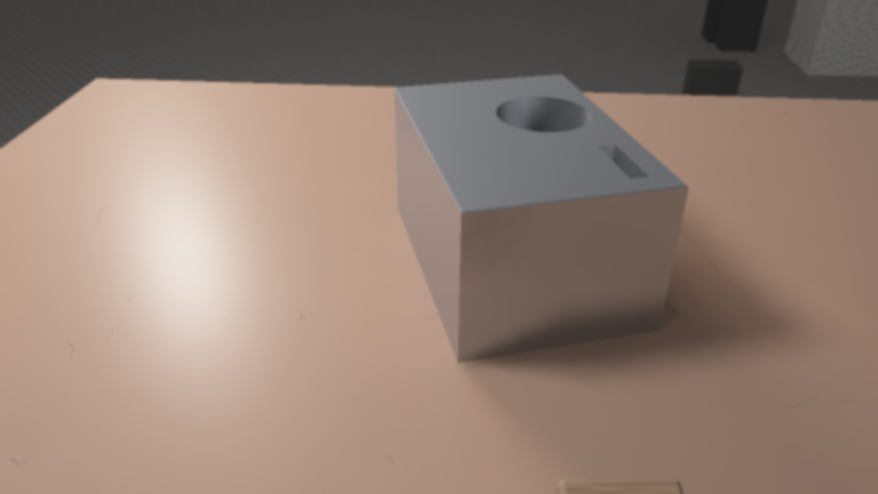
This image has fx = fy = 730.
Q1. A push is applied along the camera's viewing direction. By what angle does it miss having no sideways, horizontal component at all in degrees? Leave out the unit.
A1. 58

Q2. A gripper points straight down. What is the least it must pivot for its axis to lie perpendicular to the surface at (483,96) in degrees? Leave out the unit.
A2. 0

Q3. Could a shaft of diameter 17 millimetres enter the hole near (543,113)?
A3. Yes.

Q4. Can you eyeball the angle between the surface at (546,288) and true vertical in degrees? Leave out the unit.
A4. 0

